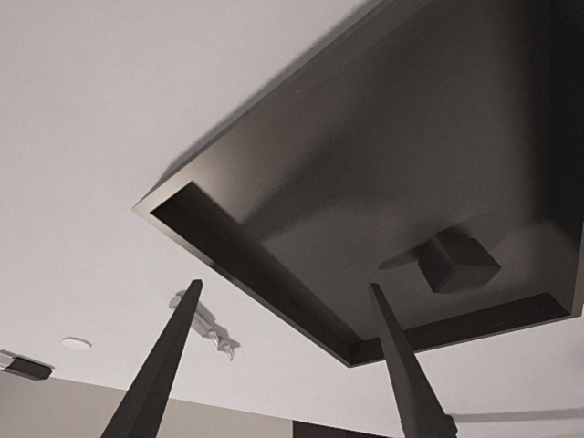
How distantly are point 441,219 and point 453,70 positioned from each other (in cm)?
7.3

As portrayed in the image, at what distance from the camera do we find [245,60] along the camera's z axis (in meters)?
0.084

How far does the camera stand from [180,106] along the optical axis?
0.307 feet

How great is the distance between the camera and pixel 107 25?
78 mm

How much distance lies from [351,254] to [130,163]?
130 millimetres

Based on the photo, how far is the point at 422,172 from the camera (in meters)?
0.108

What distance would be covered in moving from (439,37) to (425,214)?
78 millimetres

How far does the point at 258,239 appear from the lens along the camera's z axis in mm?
135

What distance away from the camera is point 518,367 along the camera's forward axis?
25.9 centimetres

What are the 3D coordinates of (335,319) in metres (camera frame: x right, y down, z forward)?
(0.037, 0.086, 0.192)

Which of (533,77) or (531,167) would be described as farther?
(531,167)

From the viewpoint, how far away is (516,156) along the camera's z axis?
102 millimetres

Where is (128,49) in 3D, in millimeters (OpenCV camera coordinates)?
(-59, -61, 82)

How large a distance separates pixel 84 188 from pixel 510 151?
207 millimetres

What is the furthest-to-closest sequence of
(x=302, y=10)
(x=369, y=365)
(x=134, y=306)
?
(x=369, y=365)
(x=134, y=306)
(x=302, y=10)

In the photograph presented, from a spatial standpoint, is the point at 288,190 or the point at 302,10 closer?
the point at 302,10

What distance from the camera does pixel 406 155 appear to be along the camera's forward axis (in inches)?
4.03
